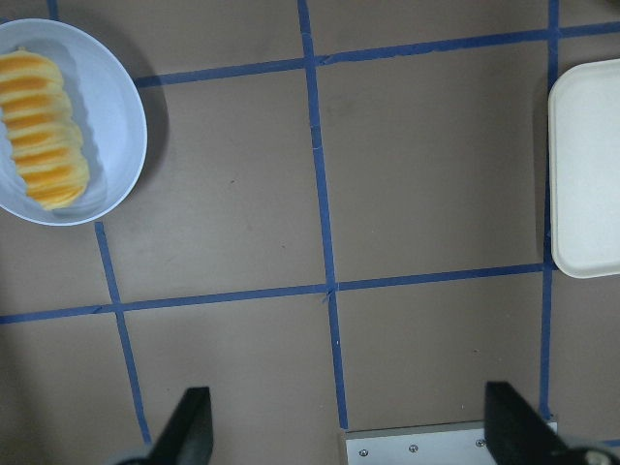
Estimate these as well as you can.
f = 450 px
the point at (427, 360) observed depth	52.5 centimetres
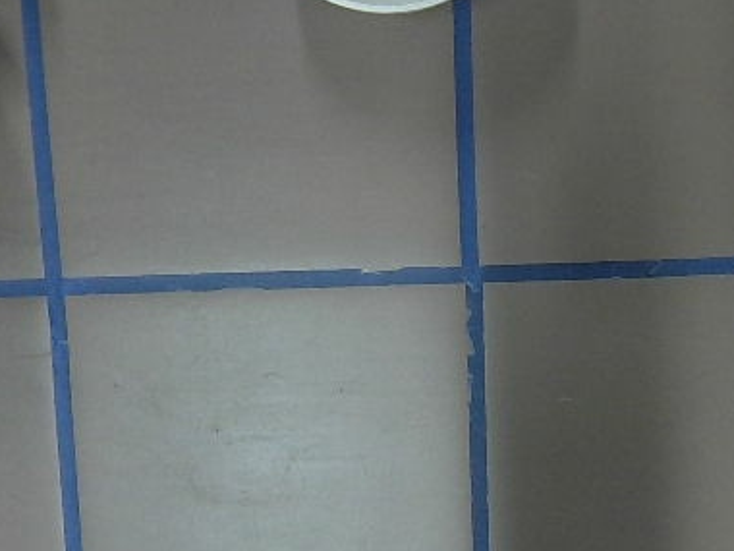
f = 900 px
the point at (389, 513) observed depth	52.0 centimetres
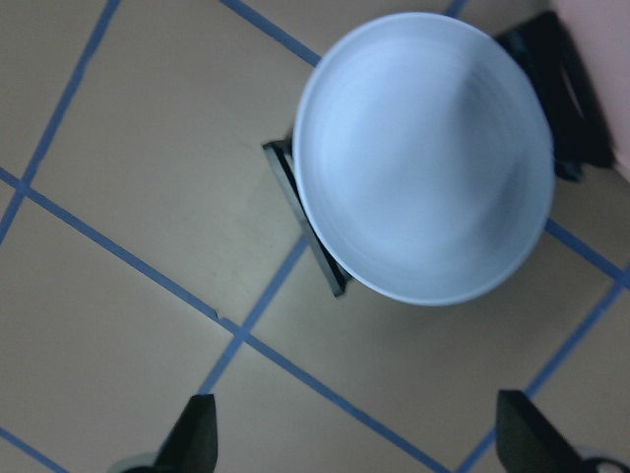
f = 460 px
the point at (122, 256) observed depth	41.5 centimetres
